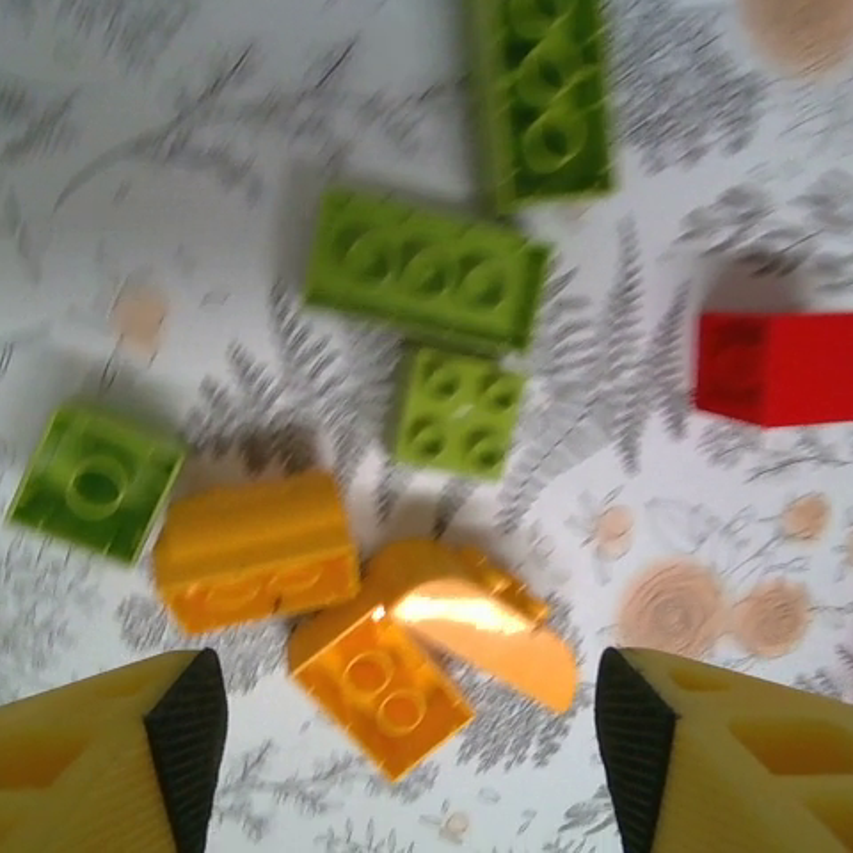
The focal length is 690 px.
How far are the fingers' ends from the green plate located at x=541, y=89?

About 147 millimetres

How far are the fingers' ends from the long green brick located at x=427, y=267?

About 118 millimetres

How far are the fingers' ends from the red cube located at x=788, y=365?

About 150 millimetres

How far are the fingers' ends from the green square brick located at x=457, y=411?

About 98 millimetres

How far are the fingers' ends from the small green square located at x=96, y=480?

About 106 millimetres

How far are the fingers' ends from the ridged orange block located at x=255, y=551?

About 79 millimetres

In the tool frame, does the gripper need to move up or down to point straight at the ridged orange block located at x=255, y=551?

Down

